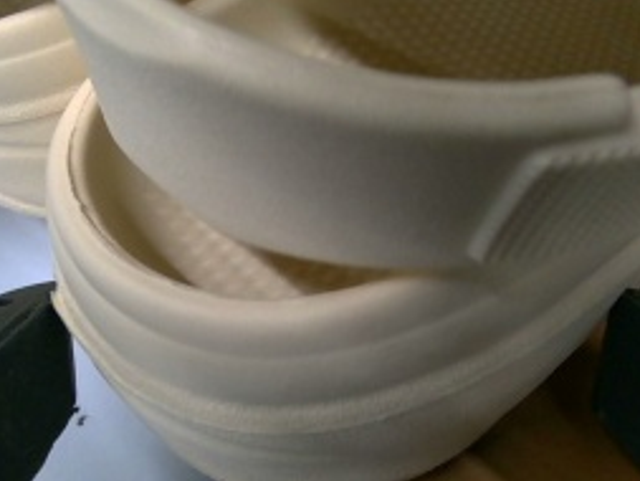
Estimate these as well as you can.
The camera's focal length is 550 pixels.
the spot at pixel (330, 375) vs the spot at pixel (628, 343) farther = The spot at pixel (628, 343)
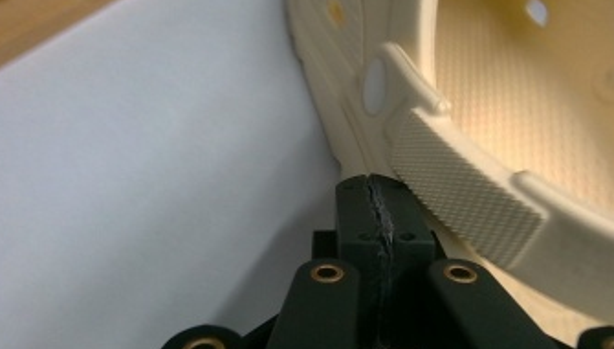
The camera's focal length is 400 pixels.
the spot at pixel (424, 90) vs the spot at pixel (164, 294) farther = The spot at pixel (164, 294)
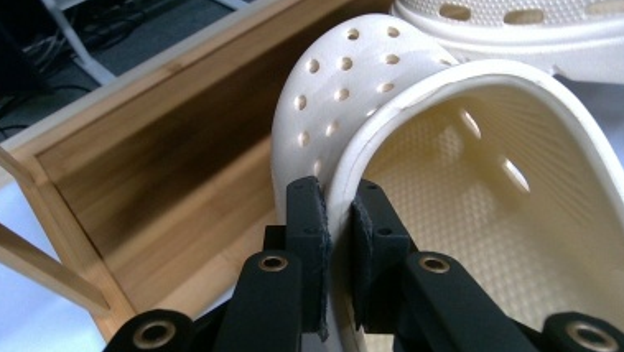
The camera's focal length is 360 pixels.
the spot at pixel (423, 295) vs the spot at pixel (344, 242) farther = The spot at pixel (344, 242)
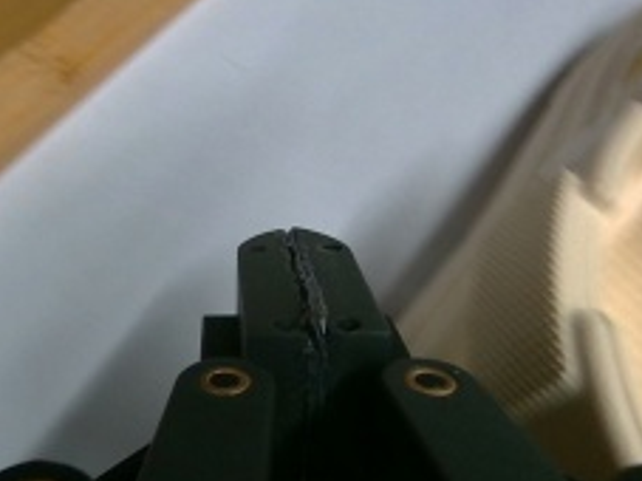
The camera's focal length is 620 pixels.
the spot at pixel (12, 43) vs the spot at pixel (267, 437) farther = The spot at pixel (12, 43)
